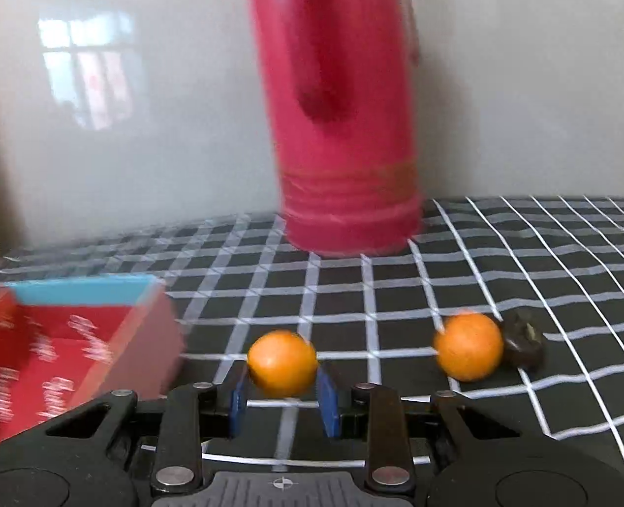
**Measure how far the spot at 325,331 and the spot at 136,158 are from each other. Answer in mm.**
387 mm.

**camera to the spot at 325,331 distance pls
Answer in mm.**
250 mm.

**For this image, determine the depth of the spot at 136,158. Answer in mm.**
468 mm.

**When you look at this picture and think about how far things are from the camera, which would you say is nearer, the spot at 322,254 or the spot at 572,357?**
The spot at 572,357.

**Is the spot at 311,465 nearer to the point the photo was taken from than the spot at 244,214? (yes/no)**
Yes.

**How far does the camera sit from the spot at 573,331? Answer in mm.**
210 mm.

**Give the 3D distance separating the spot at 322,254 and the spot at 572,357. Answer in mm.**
237 mm.

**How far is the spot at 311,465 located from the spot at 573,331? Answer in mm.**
201 mm.

